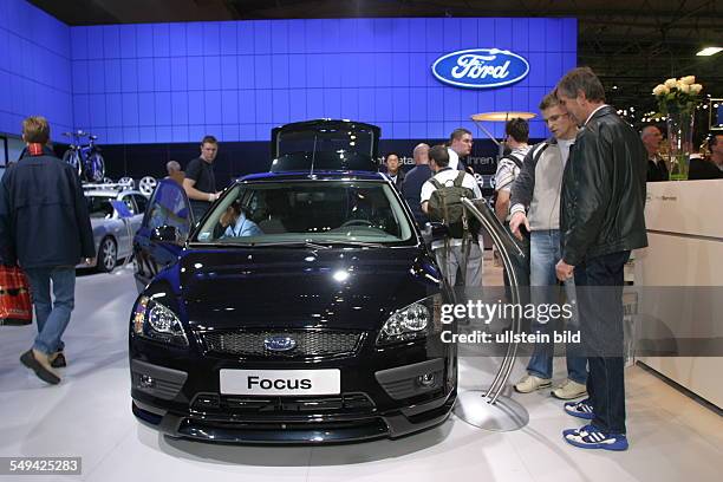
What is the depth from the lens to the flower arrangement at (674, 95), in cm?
339.1
